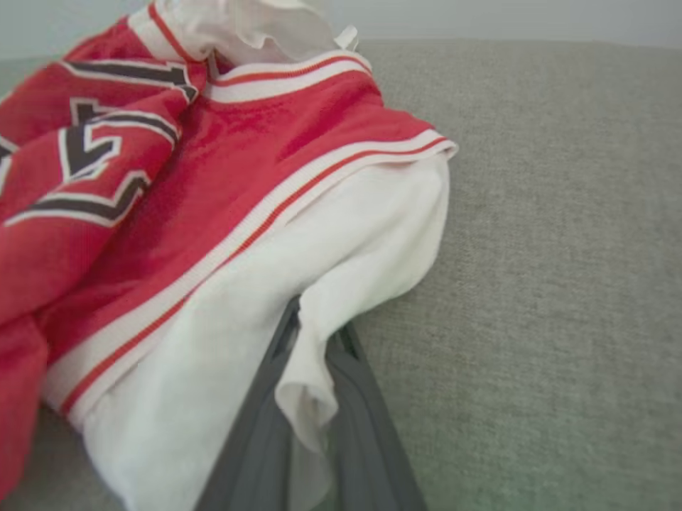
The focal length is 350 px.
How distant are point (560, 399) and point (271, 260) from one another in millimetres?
84

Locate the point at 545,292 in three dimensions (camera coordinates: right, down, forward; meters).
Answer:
(0.061, 0.011, 0.108)

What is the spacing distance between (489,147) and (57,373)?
0.166 m

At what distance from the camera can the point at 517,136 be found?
14.8cm

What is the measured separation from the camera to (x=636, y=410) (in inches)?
3.54

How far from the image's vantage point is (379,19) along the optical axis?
0.371 meters

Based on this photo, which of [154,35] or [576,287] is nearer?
[576,287]

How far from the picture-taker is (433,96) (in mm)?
170

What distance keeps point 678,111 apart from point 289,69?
17.1cm

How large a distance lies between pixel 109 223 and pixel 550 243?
5.43 inches

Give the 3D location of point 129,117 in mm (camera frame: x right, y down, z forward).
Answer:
(-74, -49, 116)

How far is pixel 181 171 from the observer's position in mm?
140

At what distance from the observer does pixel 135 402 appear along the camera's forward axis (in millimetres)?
83

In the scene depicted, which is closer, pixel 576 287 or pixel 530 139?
pixel 576 287

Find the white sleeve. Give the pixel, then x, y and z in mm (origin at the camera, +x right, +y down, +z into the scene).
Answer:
(320, 270), at (-6, 4, 98)

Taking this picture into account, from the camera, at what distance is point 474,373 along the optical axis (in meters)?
0.097

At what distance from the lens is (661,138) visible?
0.143 metres

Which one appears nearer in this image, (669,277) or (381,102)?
(669,277)
